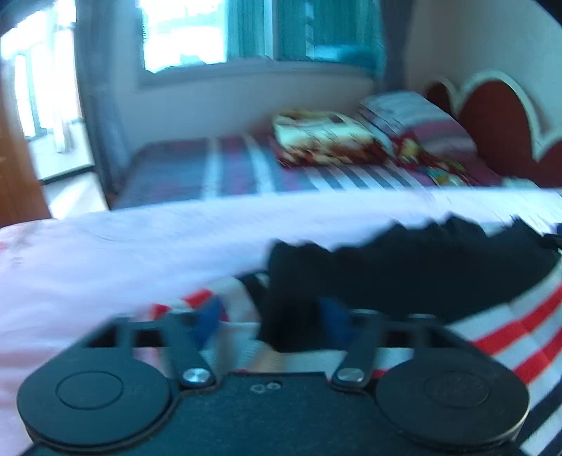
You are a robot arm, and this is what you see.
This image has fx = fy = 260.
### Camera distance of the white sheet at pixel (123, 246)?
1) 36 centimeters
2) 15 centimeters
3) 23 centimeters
3)

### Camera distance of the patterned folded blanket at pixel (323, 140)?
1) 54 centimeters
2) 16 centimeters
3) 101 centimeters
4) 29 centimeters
3)

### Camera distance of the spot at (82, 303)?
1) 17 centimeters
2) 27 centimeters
1)

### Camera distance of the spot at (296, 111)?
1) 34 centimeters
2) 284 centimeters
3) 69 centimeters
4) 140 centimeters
4)

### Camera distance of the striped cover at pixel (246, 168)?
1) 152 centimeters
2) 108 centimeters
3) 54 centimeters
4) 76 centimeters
2)

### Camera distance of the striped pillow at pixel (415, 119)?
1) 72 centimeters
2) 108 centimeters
2)

